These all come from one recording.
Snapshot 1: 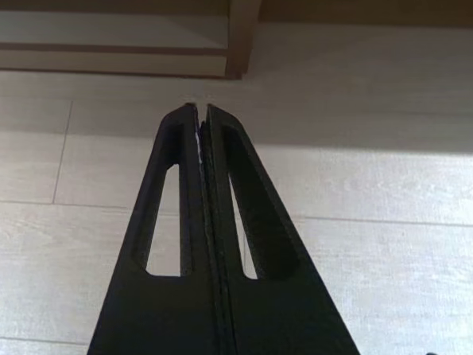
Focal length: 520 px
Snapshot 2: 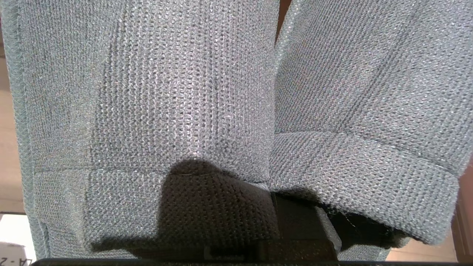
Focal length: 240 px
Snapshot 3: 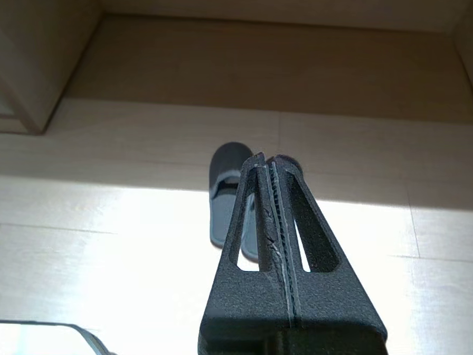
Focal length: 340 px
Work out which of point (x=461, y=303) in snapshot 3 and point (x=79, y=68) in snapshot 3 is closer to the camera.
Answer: point (x=461, y=303) in snapshot 3
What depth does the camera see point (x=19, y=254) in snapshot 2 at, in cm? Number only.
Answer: 36.9
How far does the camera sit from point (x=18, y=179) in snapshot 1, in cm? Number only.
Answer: 77.0
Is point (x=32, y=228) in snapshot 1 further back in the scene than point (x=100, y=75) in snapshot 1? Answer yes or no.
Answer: No.
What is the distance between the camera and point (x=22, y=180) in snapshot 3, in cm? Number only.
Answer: 82.6
